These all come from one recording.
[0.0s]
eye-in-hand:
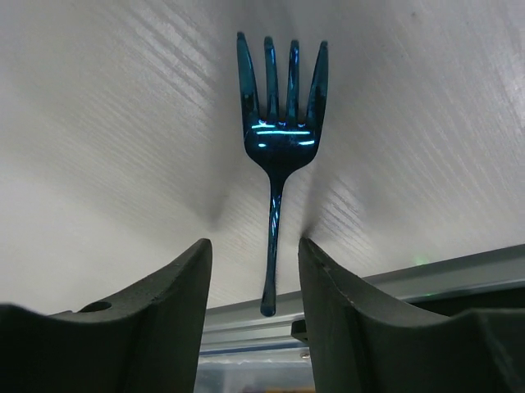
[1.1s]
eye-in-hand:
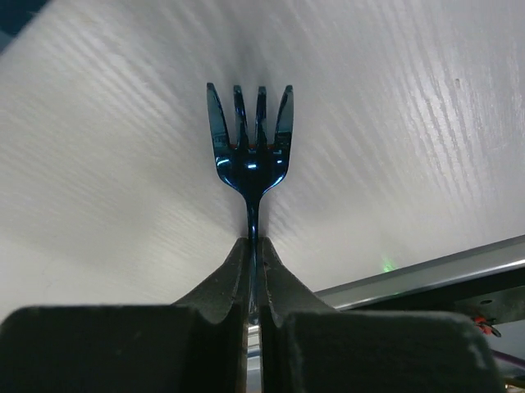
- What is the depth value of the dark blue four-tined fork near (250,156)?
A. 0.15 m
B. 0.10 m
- B.
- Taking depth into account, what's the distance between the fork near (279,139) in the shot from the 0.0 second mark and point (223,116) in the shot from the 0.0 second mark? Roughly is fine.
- 0.02 m.
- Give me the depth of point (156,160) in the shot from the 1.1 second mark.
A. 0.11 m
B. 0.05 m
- A.
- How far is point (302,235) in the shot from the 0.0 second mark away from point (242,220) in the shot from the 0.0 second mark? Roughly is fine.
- 0.03 m.
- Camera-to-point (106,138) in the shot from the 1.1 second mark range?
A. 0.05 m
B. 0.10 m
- B.
